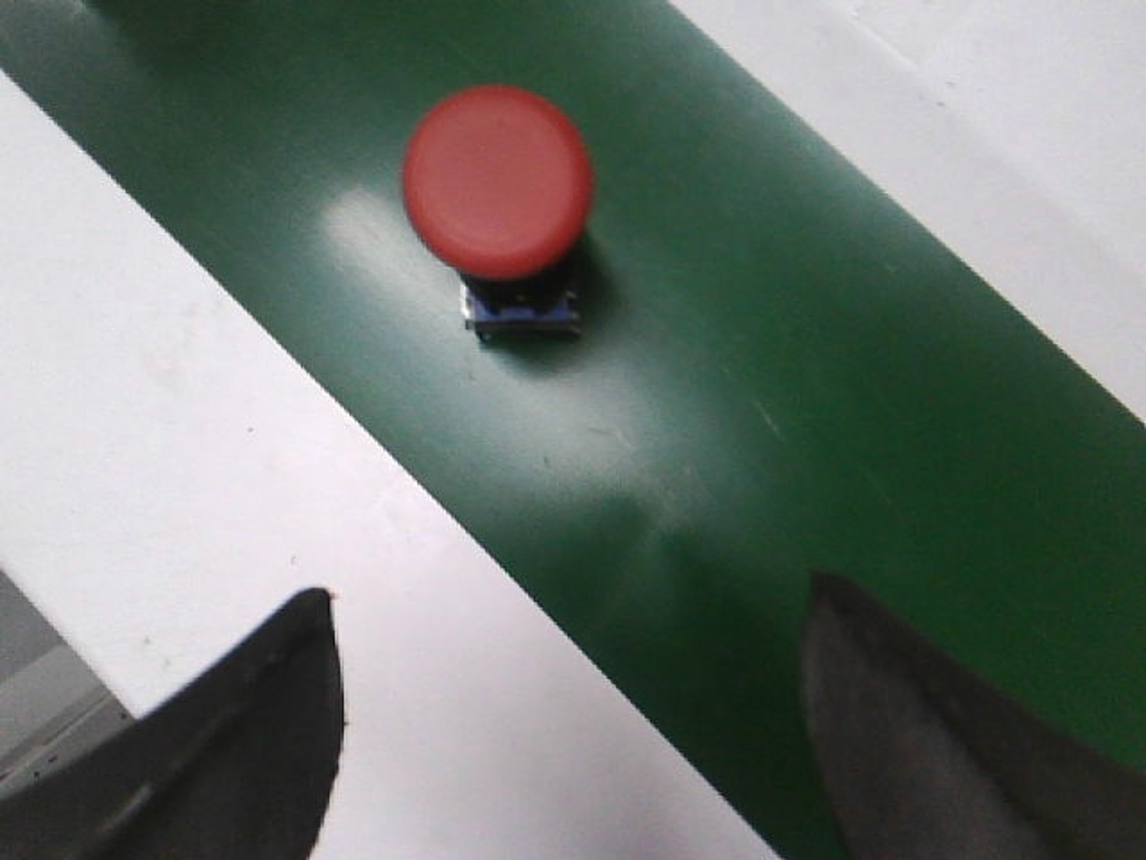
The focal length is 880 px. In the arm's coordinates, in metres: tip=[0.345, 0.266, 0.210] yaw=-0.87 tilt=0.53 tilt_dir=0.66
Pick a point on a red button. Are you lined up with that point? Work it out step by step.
Red button: pixel (495, 171)
Spot straight below the gripper: (577, 604)
Error right in the image ≈ -0.015 m
Error up in the image ≈ 0.089 m
Image right, in the arm's axes = (cos(yaw), sin(yaw)) = (cos(-0.87), sin(-0.87)) = (0.645, -0.764)
Image up, in the arm's axes = (-sin(yaw), cos(yaw)) = (0.764, 0.645)
Move = error right × image right + error up × image up = -0.015 × (0.645, -0.764) + 0.089 × (0.764, 0.645) = (0.058, 0.069) m
Goal = tip + move = (0.345, 0.266) + (0.058, 0.069) = (0.403, 0.335) m
Length of the move = √(0.058² + 0.069²) = 0.090 m
Lined up (within 0.02 m)? 0.090 ≥ 0.02, so no
